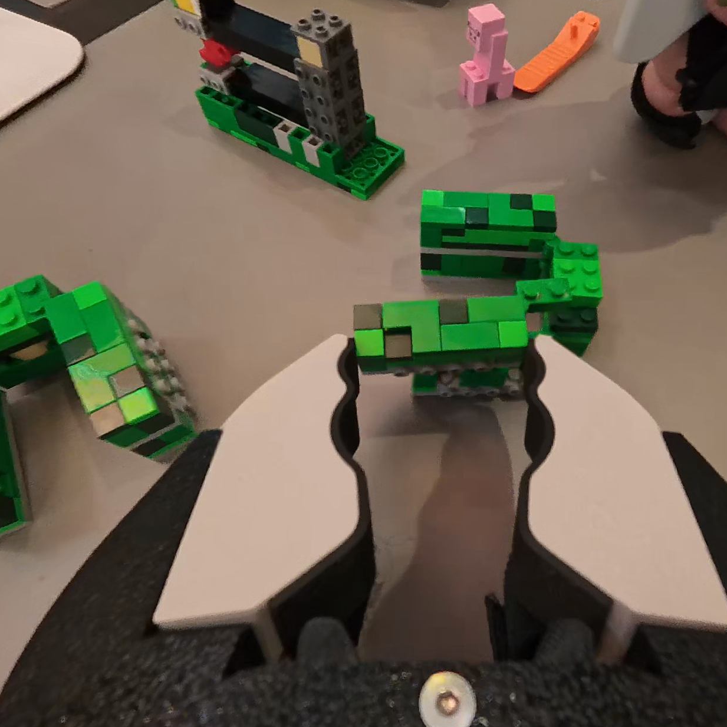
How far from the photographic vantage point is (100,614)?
0.07m

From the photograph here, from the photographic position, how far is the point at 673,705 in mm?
44

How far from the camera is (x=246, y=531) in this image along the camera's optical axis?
0.08 m

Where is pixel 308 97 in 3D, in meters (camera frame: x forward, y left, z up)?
(0.199, 0.019, 0.106)

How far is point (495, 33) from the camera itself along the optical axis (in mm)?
217

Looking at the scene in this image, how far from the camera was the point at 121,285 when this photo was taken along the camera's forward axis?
0.687ft

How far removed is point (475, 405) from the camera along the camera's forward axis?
0.17 metres

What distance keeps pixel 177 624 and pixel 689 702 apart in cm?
6.1

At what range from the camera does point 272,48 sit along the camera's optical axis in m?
0.20

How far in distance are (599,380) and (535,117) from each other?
192mm

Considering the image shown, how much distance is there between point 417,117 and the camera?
244 millimetres

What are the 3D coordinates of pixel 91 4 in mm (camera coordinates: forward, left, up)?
(319, 155, 212)

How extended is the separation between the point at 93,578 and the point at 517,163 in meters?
0.23

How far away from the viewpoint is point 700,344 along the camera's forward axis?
0.538 ft

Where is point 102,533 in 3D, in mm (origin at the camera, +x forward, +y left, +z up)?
(161, 77, -53)
